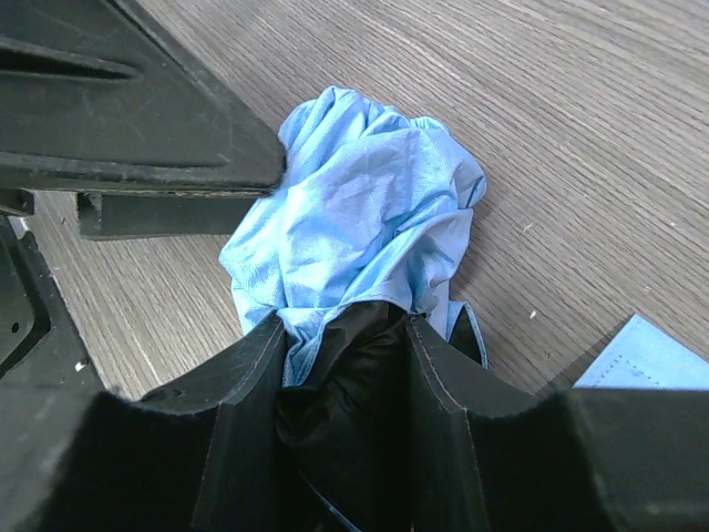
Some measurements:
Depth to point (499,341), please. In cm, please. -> 15.4 centimetres.
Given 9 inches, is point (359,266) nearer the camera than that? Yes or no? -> Yes.
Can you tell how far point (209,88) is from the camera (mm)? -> 99 millimetres.
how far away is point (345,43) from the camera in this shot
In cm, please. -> 21.0 centimetres.
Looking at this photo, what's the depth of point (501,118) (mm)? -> 173 millimetres.
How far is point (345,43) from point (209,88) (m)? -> 0.133 metres.
